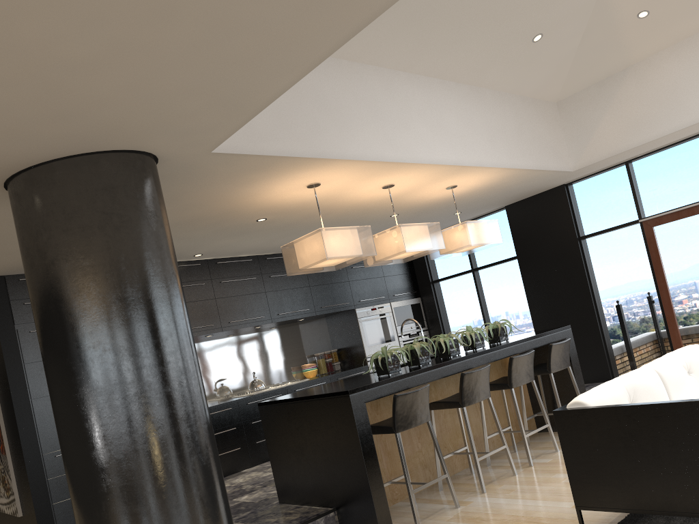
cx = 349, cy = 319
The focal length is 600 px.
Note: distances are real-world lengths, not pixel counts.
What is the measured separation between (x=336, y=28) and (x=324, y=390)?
2.72 m

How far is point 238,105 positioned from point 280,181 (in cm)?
152

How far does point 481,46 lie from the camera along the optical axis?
5.30 m

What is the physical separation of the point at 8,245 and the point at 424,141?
3511mm

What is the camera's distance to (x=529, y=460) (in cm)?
521

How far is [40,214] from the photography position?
3.37 meters

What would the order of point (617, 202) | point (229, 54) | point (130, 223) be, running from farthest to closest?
1. point (617, 202)
2. point (130, 223)
3. point (229, 54)

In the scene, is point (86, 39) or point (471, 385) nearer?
point (86, 39)

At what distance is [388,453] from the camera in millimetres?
5047

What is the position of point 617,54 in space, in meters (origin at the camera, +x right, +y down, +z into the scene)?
(2.71, -2.68, 6.09)

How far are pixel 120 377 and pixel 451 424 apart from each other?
3265 millimetres

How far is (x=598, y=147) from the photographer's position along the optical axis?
6.63 m

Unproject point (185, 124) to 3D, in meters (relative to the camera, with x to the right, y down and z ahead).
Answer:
(-0.89, -1.06, 3.27)

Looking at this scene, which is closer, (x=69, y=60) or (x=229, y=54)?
(x=69, y=60)

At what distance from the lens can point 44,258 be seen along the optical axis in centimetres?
337

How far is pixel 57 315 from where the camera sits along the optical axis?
3.35 metres

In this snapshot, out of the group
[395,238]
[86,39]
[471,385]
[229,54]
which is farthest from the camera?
[395,238]

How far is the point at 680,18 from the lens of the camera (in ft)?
18.3

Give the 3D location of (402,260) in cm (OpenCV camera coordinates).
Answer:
(52, -58, 596)

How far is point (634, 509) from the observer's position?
3.18 meters

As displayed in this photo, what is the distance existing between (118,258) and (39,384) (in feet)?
10.0

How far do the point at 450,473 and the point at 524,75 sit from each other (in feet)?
13.1
